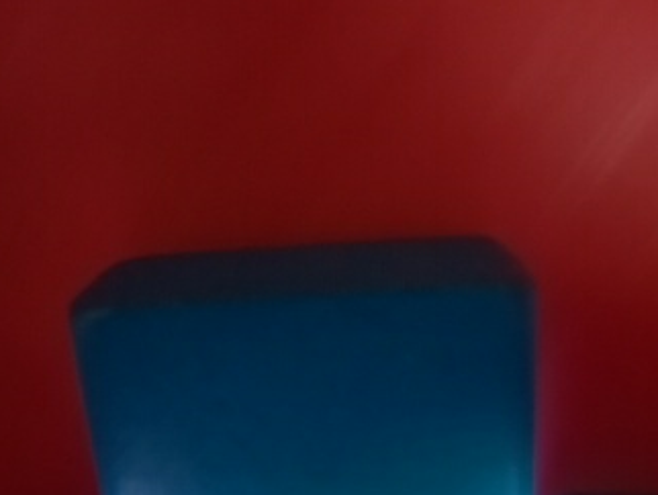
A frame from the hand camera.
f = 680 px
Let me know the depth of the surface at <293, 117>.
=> approx. 7.2 cm
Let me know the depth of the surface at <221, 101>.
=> approx. 7.1 cm
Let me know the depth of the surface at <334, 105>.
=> approx. 7.1 cm
